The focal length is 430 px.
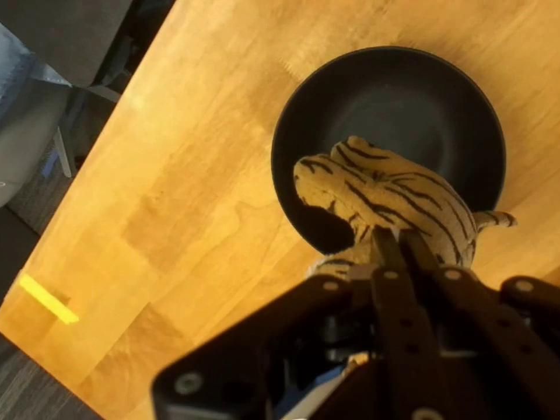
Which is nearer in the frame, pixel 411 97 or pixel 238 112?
pixel 411 97

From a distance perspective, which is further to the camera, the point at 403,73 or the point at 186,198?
the point at 186,198

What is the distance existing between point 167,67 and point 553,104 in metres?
0.34

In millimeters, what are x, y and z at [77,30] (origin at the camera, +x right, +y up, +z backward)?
(-195, 174, -437)

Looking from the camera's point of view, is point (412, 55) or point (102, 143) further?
point (102, 143)

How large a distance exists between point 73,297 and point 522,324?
569mm

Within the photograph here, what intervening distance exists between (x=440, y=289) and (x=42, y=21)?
0.48 m

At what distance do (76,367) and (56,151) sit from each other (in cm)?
102.3

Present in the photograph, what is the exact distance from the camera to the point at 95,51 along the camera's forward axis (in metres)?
0.44

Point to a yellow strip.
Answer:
(49, 299)

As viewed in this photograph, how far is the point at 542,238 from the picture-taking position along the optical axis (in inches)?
13.78

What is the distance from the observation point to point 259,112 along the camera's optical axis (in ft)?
1.30

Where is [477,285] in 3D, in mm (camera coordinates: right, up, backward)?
(57, -22, -119)

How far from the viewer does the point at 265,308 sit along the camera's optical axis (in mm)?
110

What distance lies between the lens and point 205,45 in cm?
39.2

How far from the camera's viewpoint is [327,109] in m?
0.35

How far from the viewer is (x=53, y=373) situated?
0.63 m

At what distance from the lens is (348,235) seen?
0.37m
